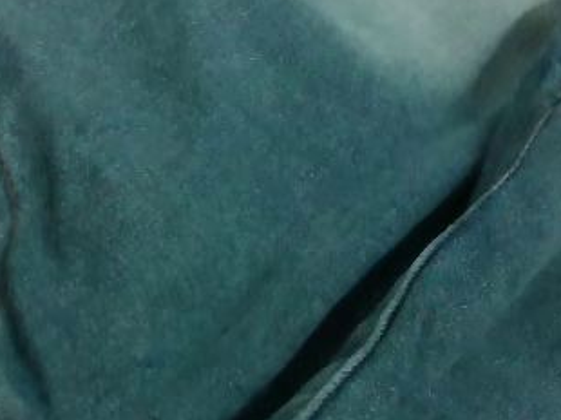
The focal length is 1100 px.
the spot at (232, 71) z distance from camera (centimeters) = 31.7
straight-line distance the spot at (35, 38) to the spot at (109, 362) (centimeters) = 9.7
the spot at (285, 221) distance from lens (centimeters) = 29.1
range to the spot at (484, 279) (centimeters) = 27.8
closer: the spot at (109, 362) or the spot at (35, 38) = spot at (109, 362)
